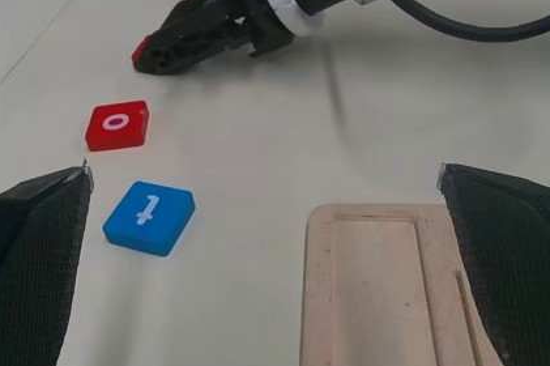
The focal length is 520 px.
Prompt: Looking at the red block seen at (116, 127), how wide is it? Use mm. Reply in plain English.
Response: Side to side, the width of the red block seen at (116, 127) is about 35 mm.

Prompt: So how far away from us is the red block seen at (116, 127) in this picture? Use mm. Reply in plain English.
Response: From where the picture was taken, the red block seen at (116, 127) is about 289 mm away.

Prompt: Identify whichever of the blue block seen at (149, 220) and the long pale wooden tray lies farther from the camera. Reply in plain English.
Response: Depth comparison of the blue block seen at (149, 220) and the long pale wooden tray: the farther is the blue block.

